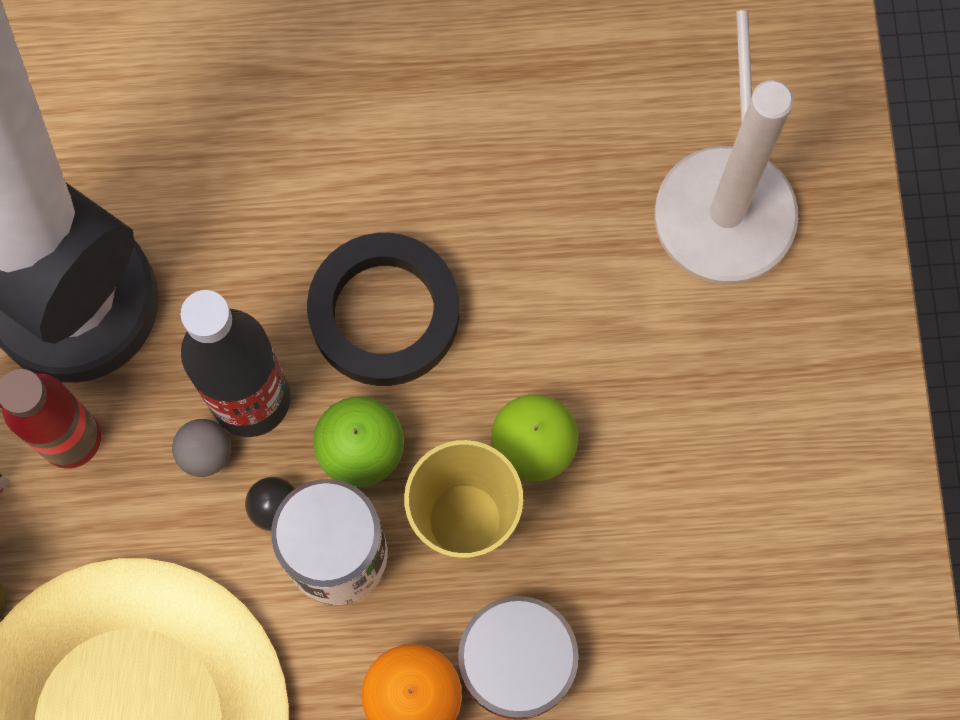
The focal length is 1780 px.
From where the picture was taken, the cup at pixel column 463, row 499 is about four feet away.
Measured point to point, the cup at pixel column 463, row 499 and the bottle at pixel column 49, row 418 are one foot apart.
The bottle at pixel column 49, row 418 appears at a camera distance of four feet.
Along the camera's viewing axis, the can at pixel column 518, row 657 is four feet out.
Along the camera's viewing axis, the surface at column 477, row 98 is five feet out.
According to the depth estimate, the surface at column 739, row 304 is four feet from the camera.
